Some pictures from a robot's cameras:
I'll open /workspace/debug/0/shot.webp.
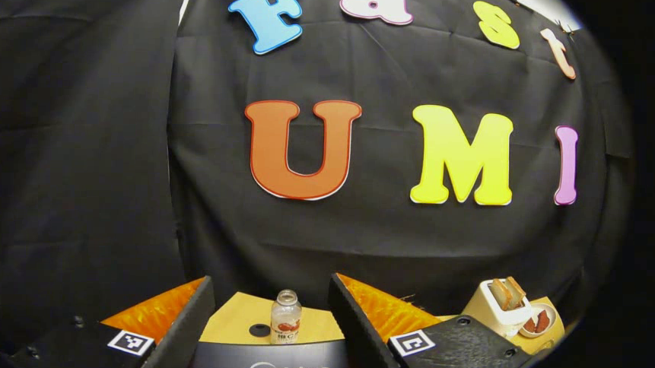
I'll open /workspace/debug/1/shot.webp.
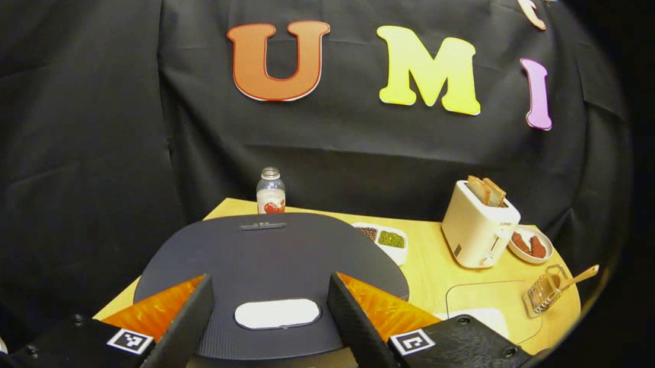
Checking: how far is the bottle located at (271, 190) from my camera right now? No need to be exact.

Depth: 49 centimetres.

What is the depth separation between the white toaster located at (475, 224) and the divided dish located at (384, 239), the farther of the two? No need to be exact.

Something like 12 centimetres.

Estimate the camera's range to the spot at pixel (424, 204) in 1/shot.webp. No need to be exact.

Somewhere near 76 centimetres.

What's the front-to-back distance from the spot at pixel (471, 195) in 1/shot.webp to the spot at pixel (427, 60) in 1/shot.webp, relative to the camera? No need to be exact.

by 10 centimetres

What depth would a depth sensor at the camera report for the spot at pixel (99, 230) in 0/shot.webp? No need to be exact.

Roughly 41 centimetres.

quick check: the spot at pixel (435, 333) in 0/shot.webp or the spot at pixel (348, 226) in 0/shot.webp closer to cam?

The spot at pixel (435, 333) in 0/shot.webp sits closer.

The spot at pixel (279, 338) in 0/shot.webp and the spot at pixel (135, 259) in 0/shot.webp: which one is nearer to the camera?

The spot at pixel (279, 338) in 0/shot.webp is the nearer one.

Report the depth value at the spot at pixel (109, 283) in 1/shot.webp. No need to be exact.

The depth is 50 centimetres.

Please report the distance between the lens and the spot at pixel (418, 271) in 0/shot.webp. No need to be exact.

Close to 62 centimetres.

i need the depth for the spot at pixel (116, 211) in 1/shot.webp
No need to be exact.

I'd estimate 53 centimetres.

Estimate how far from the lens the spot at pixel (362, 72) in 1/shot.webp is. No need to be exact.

About 61 centimetres from the camera.

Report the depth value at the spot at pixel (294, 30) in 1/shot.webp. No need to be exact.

About 56 centimetres from the camera.

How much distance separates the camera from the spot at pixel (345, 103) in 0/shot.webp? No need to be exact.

Depth: 58 centimetres.

